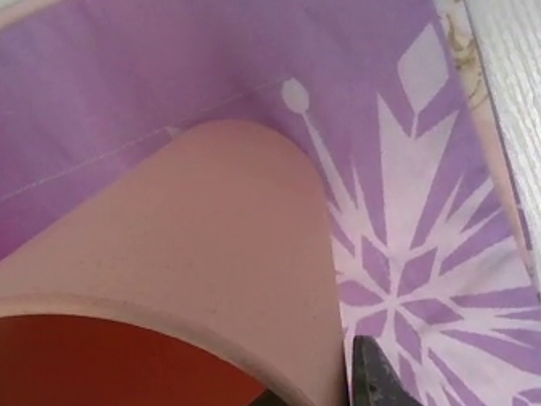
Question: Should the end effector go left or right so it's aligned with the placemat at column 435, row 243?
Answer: right

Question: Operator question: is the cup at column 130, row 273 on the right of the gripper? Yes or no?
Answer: No.

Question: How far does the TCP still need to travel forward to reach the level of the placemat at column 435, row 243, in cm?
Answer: 6.7

